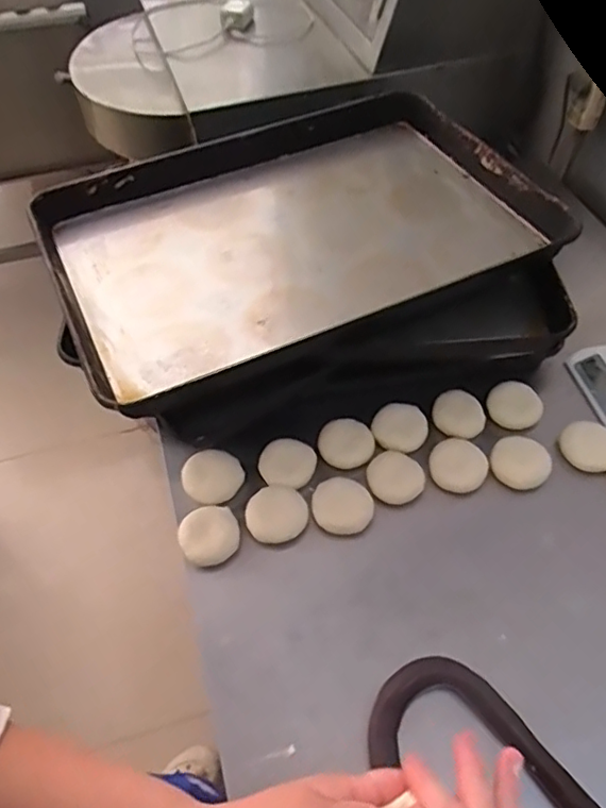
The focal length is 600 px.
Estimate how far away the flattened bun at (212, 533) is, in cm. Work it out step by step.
Edge pixels: (177, 535), (240, 535)
Real size ≈ 7.1 cm
Size in the image = 240 − 177 = 63 px
Distance from the camera = focal length × real size ÷ size in the image = 600 × 7.1 ÷ 63 = 67.6 cm
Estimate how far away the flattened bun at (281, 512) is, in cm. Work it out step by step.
Edge pixels: (244, 515), (309, 515)
Real size ≈ 7.4 cm
Size in the image = 309 − 244 = 65 px
Distance from the camera = focal length × real size ÷ size in the image = 600 × 7.4 ÷ 65 = 68.3 cm
